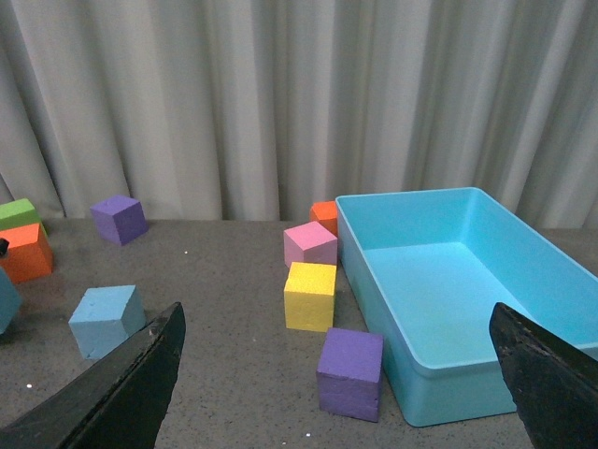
how far ahead of the gripper tips is the purple cube at [349, 367] along its axis
Counting only the direction the gripper points, the purple cube at [349, 367] is ahead of the jaw tips by 15.8 cm.

Estimate the straight-line distance from the gripper tips to the pink cube at [310, 243].
Measured from the fingertips, the pink cube at [310, 243] is 42.2 cm away.

What's the left-right separation from the fingertips to the purple cube at [349, 367]?
Relative to the jaws, the side-to-side position of the purple cube at [349, 367] is 3.8 cm right.

Determine, in the wrist camera frame, whether the TCP must shift up or down to point straight at the purple cube at [349, 367].
In the camera picture, the jaws need to travel toward the purple cube at [349, 367] by going down.

